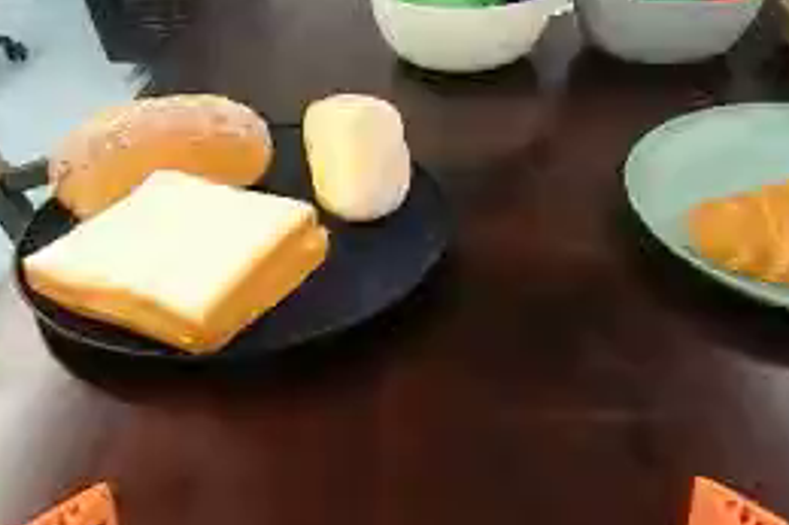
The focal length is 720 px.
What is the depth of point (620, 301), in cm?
39.4
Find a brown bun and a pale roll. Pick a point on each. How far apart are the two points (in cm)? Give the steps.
Brown bun: at (159, 153), depth ~ 43.5 cm
Pale roll: at (353, 159), depth ~ 42.3 cm
Offset across the image ~ 11.8 cm
Depth offset = 43.5 - 42.3 = 1.2 cm
Total distance = sqrt(offset across the image**2 + depth offset**2) = sqrt(11.8**2 + 1.2**2) = 11.9 cm
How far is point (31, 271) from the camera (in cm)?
36.2
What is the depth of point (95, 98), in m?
2.372
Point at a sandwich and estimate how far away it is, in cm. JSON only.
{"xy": [177, 259], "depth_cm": 35.7}
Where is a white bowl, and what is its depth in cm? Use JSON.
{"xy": [468, 31], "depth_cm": 58.8}
